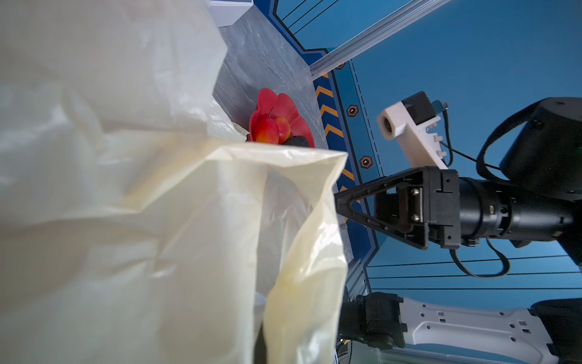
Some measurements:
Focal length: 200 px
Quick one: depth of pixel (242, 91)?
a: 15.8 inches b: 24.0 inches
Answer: a
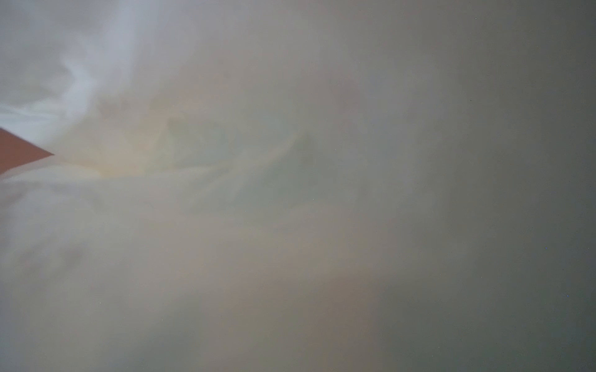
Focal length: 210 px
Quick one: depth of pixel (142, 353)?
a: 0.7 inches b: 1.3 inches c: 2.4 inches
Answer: c
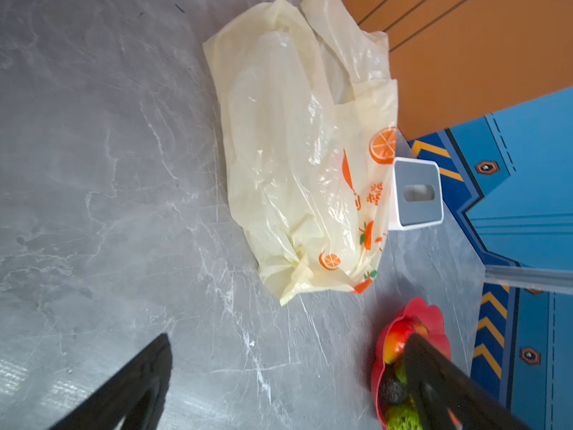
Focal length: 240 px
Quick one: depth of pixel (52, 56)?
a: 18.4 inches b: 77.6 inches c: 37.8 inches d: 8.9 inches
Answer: d
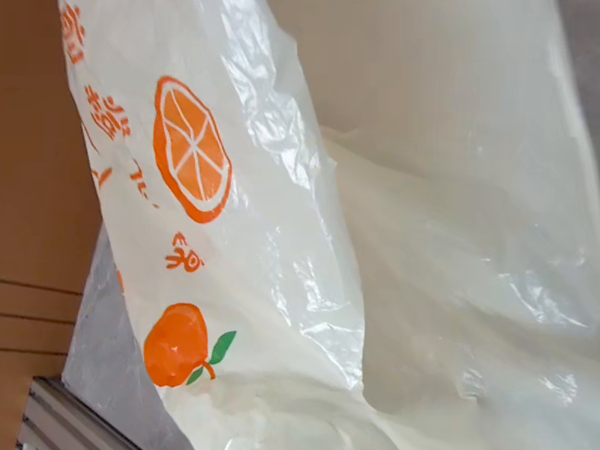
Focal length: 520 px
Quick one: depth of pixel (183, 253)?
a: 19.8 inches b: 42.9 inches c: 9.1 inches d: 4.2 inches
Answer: c
